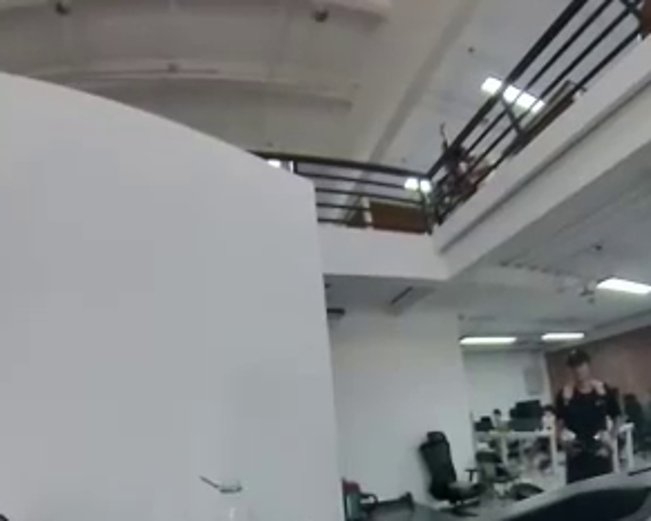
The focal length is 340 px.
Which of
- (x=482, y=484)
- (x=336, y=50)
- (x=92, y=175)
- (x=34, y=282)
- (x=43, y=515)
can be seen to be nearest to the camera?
(x=43, y=515)

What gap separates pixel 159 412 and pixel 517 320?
5366 mm

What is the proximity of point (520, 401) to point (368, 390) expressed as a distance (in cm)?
301.7

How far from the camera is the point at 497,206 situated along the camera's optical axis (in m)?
2.544

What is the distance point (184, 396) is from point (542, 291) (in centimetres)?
411.1

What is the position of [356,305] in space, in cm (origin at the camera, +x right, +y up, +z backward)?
(35.7, -49.5, -382.7)

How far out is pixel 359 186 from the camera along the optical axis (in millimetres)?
3597

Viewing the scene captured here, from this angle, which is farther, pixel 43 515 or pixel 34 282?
pixel 34 282

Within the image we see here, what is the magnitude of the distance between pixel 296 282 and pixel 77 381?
2.378ft

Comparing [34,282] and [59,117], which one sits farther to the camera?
[59,117]

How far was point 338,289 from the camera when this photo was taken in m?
3.226

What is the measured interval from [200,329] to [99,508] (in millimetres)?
585

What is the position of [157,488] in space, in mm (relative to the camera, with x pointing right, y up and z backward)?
(-453, -581, -695)

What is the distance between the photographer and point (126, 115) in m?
1.255

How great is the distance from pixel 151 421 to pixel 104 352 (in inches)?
9.70

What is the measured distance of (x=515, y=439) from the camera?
4465 mm

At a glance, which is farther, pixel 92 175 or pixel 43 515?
pixel 92 175

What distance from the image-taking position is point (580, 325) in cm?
509.9

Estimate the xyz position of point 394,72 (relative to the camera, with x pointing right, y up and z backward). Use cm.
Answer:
(80.0, 222.6, -396.1)

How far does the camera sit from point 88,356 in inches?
31.99

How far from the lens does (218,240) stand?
1088mm

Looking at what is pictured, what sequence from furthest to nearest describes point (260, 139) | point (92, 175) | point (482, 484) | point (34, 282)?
point (260, 139)
point (482, 484)
point (92, 175)
point (34, 282)

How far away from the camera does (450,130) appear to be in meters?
4.102
